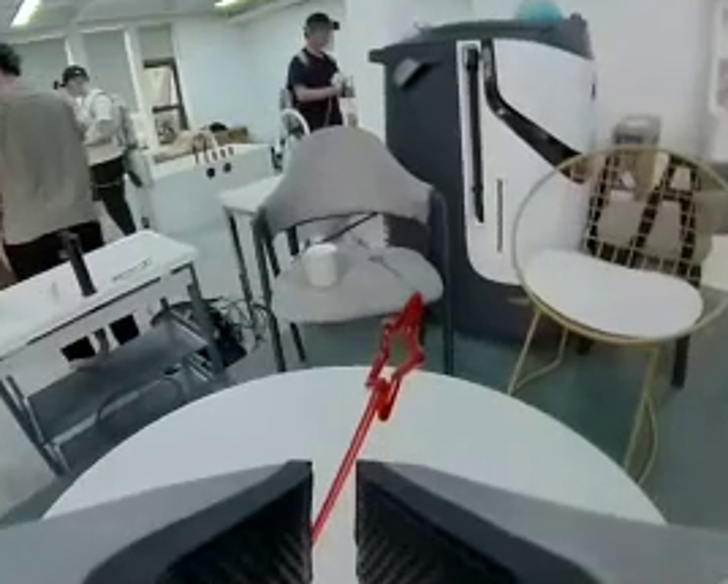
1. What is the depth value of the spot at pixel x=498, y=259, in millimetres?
1340mm
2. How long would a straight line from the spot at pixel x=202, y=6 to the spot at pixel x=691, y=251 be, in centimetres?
623.0cm
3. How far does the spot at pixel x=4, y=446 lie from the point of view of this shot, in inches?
57.3in
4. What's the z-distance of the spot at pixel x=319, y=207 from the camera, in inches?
47.7in
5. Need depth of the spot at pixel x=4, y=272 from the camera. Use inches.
92.5in
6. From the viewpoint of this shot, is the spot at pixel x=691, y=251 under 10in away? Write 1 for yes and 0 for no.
0
